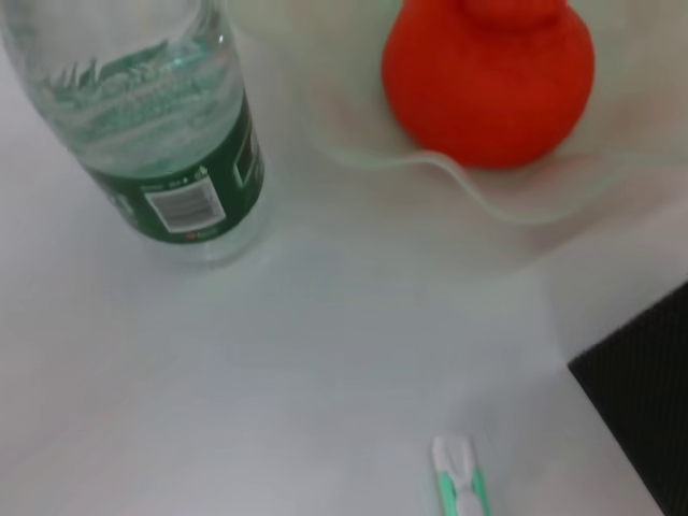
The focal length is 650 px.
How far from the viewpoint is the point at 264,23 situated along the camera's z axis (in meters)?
0.314

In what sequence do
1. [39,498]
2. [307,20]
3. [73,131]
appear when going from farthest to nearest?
[307,20]
[39,498]
[73,131]

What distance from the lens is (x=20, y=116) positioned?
298 mm

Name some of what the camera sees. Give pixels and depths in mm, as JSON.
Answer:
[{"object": "orange", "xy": [488, 81], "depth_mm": 250}, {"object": "bottle", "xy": [172, 140], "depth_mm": 190}]

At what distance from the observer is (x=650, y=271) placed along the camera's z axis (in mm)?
271

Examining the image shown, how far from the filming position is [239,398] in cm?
25.2

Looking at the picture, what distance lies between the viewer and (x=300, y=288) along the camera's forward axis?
26.8 cm

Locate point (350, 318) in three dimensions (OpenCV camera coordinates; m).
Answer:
(0.000, 0.024, 0.264)

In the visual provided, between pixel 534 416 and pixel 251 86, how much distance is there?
19.0 cm

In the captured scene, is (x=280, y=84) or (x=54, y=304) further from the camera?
(x=280, y=84)

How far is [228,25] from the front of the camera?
0.620 feet

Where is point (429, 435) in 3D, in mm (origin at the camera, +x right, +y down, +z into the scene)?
(30, 67, 247)

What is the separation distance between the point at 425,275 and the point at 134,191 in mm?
121

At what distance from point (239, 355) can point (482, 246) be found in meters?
0.110

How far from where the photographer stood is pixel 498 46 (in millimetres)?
245

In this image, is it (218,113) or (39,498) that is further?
(39,498)

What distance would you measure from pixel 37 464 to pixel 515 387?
0.597 feet

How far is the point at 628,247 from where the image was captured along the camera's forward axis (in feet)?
0.902
